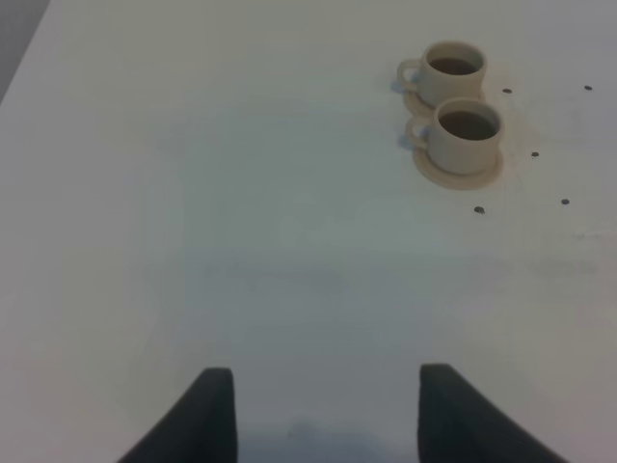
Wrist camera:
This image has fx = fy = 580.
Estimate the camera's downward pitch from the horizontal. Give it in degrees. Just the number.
54
